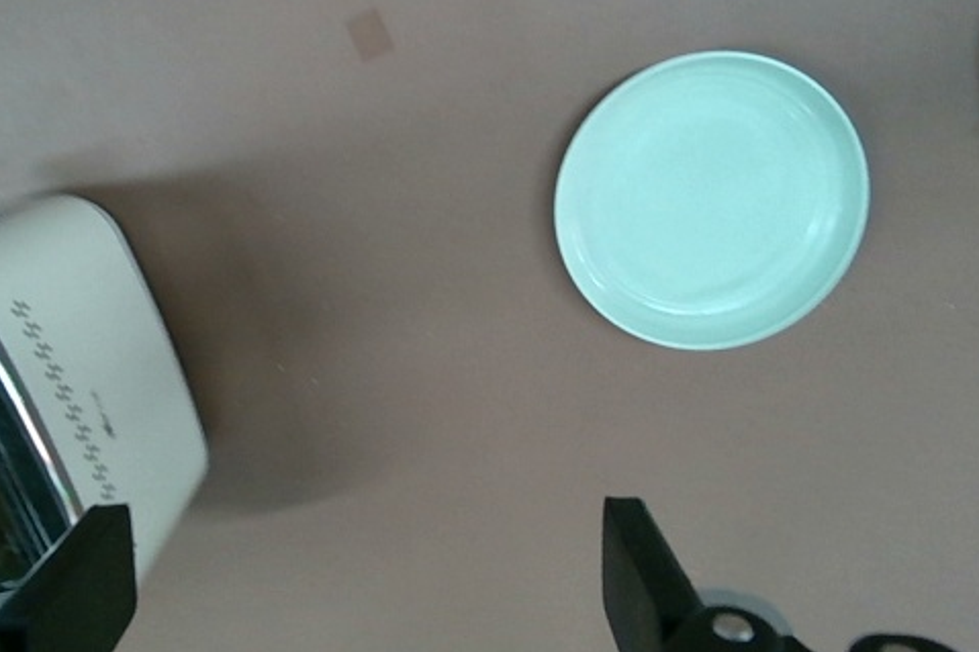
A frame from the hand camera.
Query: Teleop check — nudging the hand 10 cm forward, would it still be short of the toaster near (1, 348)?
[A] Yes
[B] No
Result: A
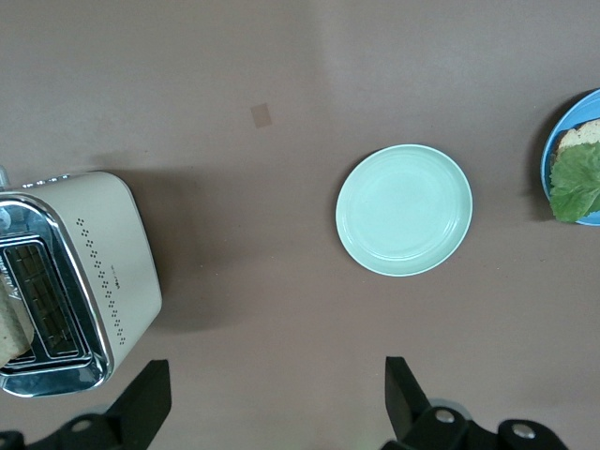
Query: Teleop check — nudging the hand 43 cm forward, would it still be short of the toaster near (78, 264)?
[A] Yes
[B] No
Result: B
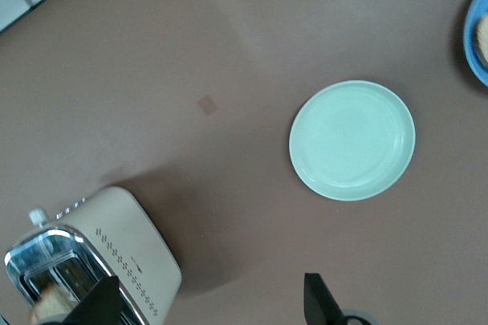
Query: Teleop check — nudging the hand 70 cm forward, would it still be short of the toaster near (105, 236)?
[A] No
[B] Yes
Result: A
